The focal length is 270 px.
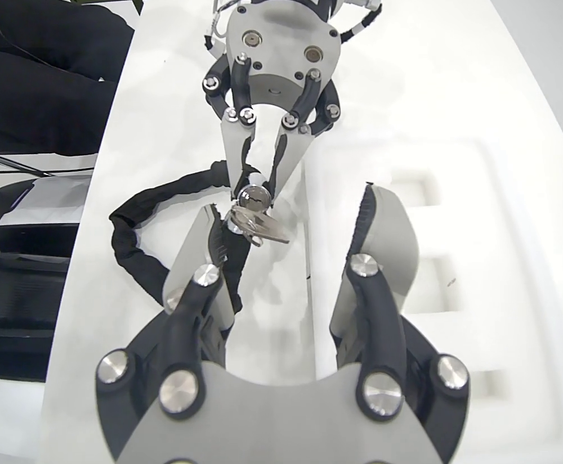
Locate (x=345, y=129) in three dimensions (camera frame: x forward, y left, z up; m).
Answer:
(0.312, -0.075, 0.124)

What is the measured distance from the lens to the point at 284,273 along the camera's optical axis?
0.283 m

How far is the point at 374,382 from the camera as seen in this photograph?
0.196 ft

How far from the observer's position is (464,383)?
6.4cm

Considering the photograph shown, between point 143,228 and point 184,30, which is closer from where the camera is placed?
point 143,228

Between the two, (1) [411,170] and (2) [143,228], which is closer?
(1) [411,170]

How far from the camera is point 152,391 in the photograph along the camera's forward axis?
0.069 m

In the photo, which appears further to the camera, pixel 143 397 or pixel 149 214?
pixel 149 214

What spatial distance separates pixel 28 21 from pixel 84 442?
761mm

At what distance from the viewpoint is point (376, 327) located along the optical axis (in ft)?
0.230

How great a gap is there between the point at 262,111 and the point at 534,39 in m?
1.782

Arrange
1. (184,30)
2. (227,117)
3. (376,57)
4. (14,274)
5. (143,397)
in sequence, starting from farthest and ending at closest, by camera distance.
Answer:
(14,274) → (184,30) → (376,57) → (227,117) → (143,397)

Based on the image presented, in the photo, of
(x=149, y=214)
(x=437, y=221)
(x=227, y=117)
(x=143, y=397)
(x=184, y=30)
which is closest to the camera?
(x=143, y=397)

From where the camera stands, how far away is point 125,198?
0.324 m

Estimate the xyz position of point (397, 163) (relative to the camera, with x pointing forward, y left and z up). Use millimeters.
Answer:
(270, -120, 71)

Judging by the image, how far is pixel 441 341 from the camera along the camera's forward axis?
0.732 ft

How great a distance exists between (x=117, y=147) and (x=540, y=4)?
2.279m

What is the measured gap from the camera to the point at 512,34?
1.163 metres

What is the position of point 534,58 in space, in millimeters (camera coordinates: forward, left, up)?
(1112, -1257, 851)

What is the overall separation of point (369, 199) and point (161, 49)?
0.464 metres

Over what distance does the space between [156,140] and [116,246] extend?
148 mm

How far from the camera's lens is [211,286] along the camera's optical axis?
0.085m

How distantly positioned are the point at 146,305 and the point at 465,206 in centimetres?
34.1
